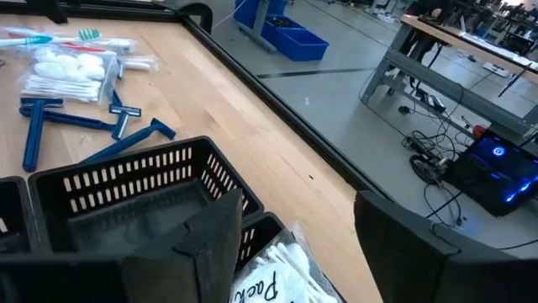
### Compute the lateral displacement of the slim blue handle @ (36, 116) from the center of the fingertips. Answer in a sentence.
The TCP must translate sideways to align with the slim blue handle @ (36, 116), by 0.272 m left.

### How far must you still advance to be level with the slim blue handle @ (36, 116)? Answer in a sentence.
To be level with the slim blue handle @ (36, 116), the gripper must still advance 0.198 m.

